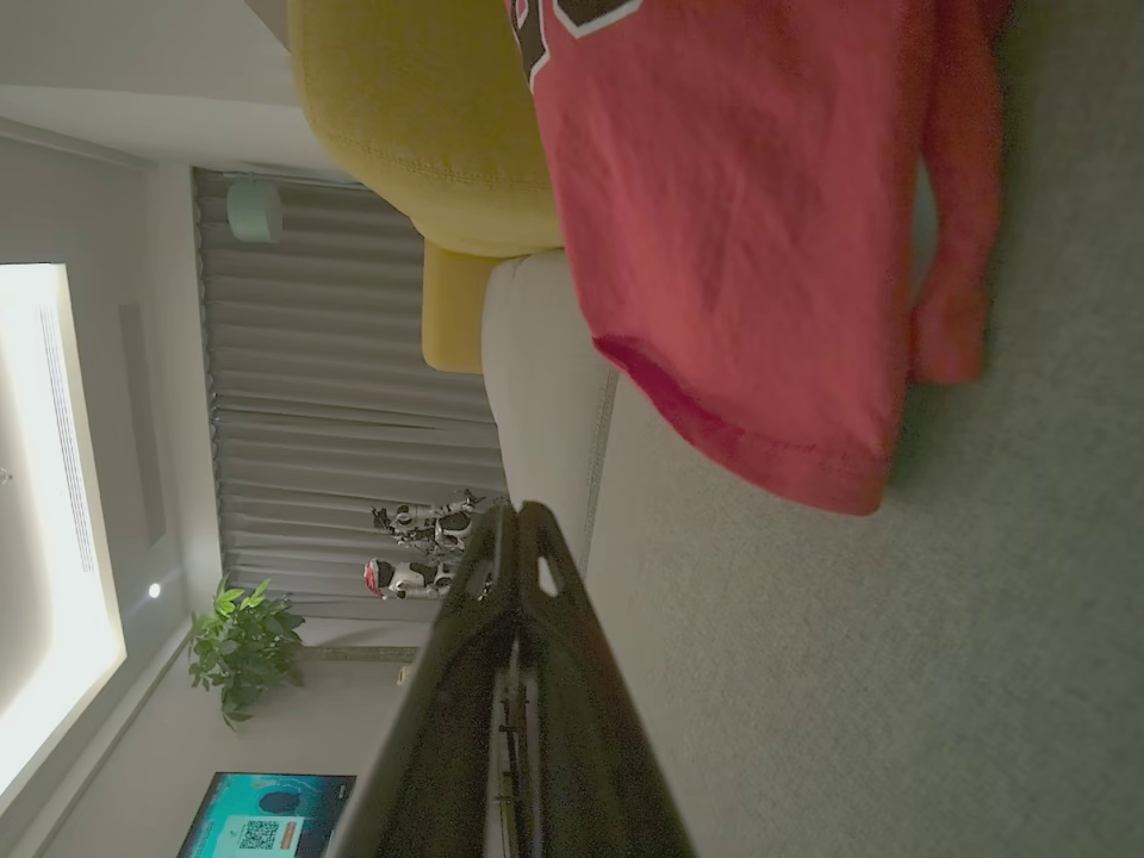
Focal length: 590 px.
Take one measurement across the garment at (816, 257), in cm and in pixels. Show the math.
Physical size ≈ 13.3 cm
Endpoints: (569, 257), (986, 257)
Apparent size = 986 - 569 = 417 px
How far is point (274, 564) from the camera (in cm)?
419.3
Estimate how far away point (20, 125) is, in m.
2.270
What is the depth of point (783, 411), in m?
0.170
